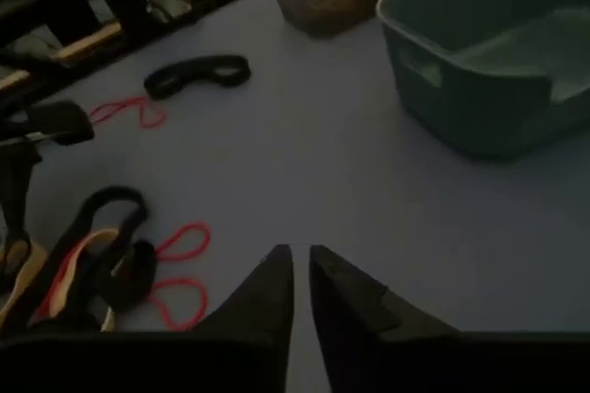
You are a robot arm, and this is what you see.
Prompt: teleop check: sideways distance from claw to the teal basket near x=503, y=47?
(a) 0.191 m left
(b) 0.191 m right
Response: b

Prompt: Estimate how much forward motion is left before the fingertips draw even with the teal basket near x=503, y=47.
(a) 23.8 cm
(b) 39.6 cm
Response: a

